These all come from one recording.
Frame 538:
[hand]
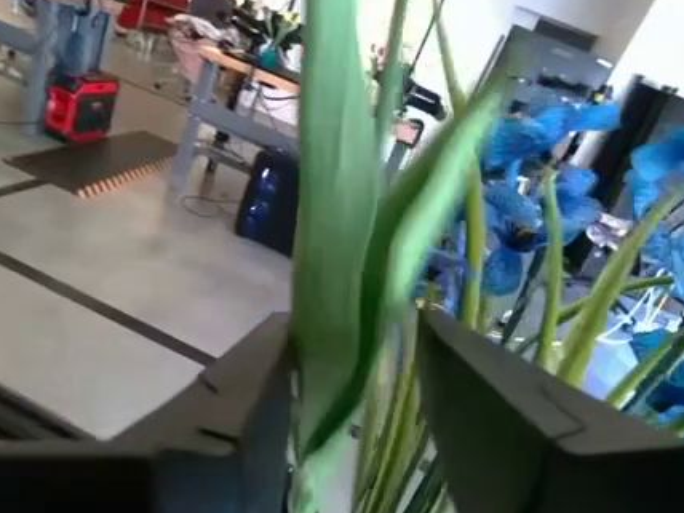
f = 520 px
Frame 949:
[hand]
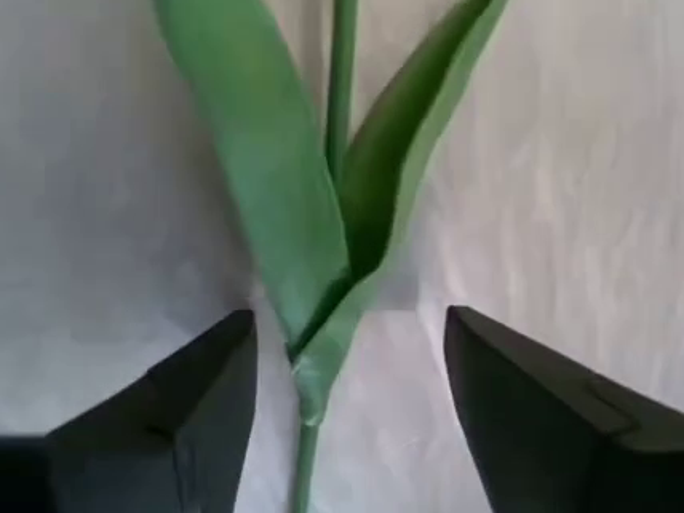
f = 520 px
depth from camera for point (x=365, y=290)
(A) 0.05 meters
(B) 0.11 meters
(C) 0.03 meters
B
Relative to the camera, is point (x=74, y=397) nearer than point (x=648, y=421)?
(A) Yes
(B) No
B
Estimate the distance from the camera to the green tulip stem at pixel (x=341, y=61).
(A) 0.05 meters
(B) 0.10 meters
B
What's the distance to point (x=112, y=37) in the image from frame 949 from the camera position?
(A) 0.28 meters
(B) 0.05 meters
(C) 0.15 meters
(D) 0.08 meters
D
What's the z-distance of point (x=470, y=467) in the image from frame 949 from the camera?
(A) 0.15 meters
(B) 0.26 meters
A
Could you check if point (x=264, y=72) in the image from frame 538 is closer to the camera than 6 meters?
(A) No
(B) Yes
B
